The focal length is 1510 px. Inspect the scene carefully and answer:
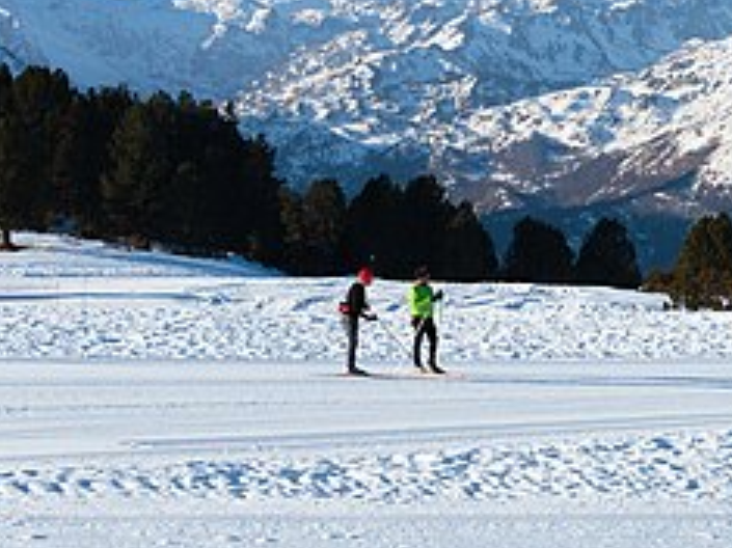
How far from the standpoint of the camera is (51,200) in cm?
7232

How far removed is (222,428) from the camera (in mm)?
19086

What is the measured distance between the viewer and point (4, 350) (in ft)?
99.5

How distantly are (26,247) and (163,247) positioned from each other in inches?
534

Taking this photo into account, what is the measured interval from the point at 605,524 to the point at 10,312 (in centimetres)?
2804

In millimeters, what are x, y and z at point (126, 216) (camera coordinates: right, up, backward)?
(-11573, 2870, -76393)

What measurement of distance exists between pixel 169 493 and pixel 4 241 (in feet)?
178

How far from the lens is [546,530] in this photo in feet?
41.7

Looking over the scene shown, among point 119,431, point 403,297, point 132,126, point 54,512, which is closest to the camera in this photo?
point 54,512

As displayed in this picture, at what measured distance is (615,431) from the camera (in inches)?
734

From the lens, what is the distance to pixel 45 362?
27995 millimetres

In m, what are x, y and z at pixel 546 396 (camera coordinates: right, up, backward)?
(2.72, -1.86, -22.83)

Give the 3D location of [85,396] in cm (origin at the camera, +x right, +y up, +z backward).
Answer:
(-393, -173, -2247)

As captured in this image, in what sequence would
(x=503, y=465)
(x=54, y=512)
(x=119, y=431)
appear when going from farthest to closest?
(x=119, y=431)
(x=503, y=465)
(x=54, y=512)

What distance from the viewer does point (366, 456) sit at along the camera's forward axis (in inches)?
653

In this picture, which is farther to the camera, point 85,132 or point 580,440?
point 85,132

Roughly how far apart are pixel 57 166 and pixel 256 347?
43839mm

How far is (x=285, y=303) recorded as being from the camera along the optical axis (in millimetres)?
44840

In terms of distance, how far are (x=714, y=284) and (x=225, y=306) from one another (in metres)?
18.5

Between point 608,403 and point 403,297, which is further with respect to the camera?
point 403,297

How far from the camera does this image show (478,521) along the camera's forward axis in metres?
13.2

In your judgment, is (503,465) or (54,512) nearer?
(54,512)

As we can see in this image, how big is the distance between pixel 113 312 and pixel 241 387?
17.2 meters
